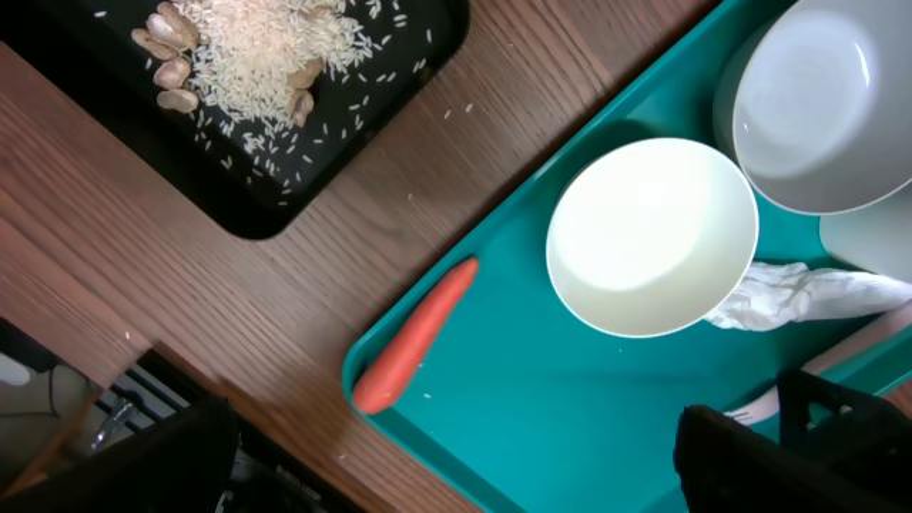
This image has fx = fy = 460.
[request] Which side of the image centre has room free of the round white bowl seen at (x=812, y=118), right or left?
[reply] left
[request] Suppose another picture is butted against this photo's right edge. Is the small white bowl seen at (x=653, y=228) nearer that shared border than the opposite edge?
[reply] yes
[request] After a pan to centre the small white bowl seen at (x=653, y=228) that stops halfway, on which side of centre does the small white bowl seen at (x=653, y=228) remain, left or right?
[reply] right
